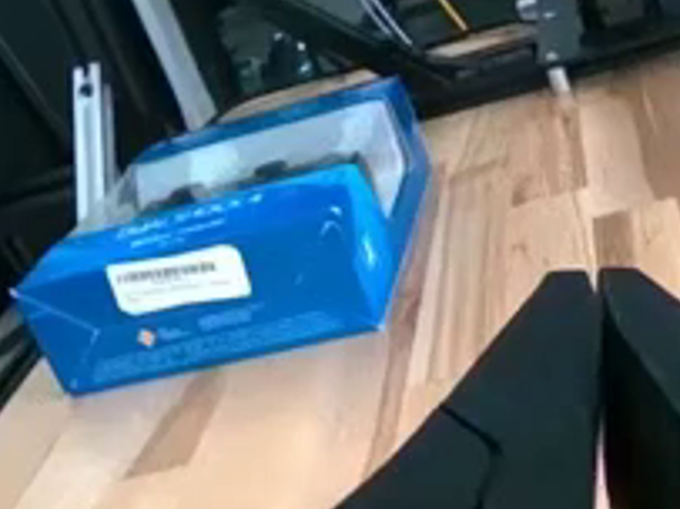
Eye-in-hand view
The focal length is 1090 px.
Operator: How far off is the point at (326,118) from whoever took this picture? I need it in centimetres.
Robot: 62.7
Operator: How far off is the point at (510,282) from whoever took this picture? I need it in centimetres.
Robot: 51.0
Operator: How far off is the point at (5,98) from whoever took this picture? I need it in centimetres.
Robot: 306.4
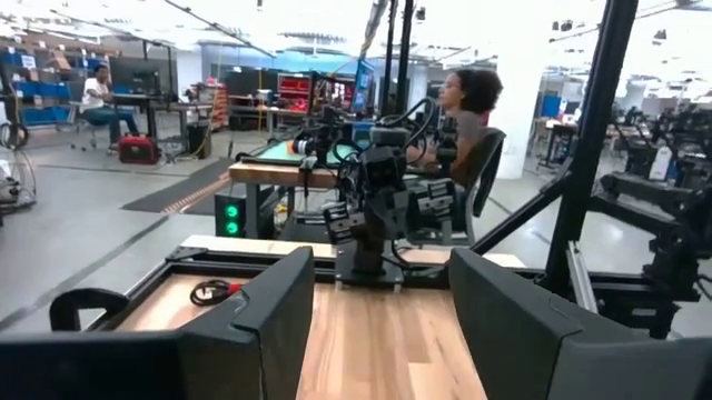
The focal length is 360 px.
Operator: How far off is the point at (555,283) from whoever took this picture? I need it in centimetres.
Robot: 66.9
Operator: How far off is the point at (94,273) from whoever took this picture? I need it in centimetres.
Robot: 219.5
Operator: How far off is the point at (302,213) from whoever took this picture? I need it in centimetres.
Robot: 271.2
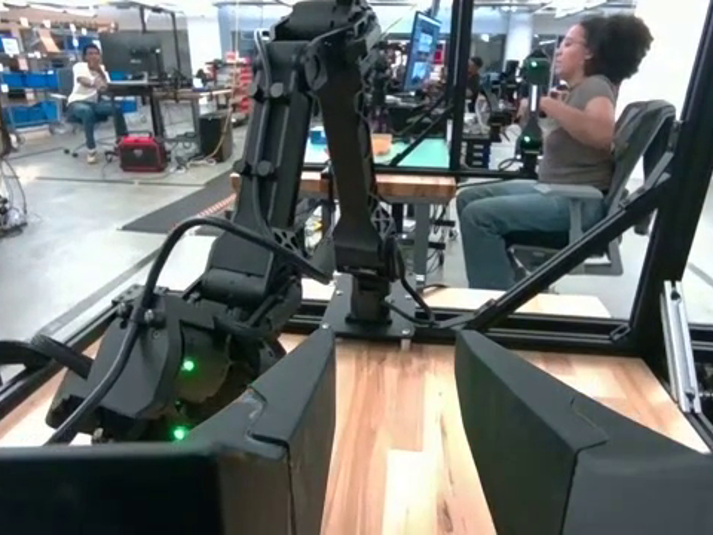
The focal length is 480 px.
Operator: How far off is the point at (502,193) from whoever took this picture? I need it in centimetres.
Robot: 179.2
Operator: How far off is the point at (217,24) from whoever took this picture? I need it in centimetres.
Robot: 499.5
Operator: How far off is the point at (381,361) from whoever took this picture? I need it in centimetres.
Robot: 60.3
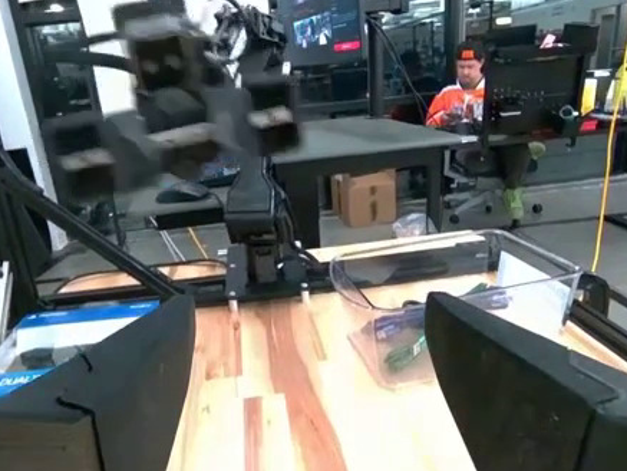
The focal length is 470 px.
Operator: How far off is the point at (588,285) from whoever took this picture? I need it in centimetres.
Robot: 62.7
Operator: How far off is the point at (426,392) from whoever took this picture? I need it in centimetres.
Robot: 48.4
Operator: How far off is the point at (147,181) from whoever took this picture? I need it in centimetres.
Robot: 33.3
